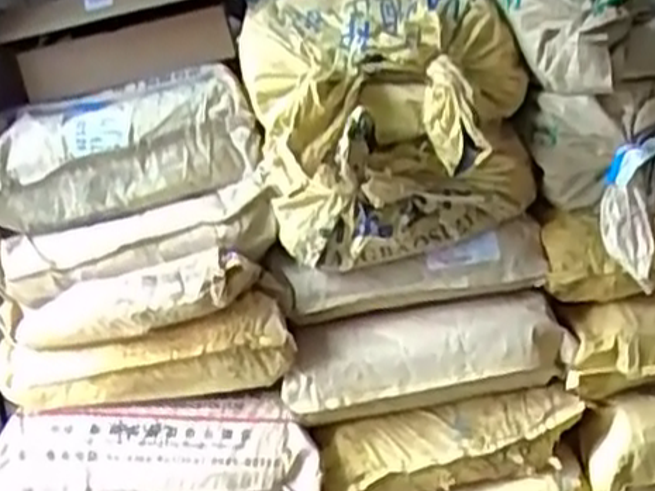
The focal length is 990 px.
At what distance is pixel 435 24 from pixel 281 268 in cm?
39.6

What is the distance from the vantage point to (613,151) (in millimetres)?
1292

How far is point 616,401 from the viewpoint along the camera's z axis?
1.40 meters

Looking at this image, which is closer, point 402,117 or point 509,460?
point 402,117

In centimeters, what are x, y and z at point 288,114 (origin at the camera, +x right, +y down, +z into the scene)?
(-4.9, -16.3, 124.5)

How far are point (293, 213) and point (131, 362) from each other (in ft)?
0.98

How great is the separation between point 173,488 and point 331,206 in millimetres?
455

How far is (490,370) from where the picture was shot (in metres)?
1.36

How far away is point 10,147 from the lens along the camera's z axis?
1332mm

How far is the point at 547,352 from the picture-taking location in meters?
1.35

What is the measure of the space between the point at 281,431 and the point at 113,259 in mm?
327

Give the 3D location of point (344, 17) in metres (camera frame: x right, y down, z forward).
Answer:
(0.022, -0.291, 1.273)

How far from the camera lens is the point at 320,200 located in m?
1.30

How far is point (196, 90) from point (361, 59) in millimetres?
224

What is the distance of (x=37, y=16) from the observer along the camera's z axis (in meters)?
1.41

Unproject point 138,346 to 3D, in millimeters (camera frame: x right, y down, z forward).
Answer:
(-251, 136, 1329)

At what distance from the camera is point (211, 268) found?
129.1 cm

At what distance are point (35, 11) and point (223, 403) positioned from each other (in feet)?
1.98

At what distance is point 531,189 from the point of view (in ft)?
4.59

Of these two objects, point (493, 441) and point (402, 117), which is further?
point (493, 441)
